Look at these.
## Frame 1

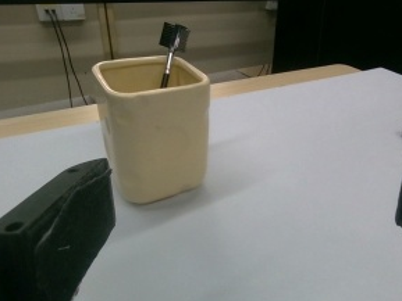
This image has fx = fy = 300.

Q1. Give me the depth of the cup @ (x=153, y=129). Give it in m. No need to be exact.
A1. Its depth is about 0.23 m.

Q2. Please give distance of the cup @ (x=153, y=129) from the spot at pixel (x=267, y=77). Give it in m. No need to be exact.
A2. roughly 0.45 m

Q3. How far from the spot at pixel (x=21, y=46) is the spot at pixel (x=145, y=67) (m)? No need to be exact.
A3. Looks like 1.19 m.

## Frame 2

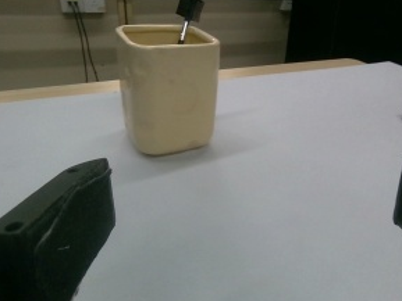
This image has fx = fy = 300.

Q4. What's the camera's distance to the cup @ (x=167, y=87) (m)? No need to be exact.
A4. About 0.26 m from the camera.

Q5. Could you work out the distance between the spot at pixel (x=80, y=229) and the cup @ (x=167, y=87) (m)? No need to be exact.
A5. About 0.20 m, straight-line.

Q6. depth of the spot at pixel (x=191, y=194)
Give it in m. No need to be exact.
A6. Roughly 0.26 m.

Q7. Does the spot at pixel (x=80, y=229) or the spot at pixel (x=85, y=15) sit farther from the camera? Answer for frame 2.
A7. The spot at pixel (x=85, y=15) is further away.

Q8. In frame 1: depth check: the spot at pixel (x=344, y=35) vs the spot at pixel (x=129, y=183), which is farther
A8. The spot at pixel (x=344, y=35) is deeper.

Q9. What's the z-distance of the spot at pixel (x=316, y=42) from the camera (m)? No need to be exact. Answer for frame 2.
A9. The spot at pixel (x=316, y=42) sits about 1.43 m away.

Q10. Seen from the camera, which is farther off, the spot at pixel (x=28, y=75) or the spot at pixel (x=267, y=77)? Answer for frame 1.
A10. The spot at pixel (x=28, y=75), by depth.

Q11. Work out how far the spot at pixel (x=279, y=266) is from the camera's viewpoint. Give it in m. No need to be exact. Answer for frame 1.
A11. About 0.22 m.

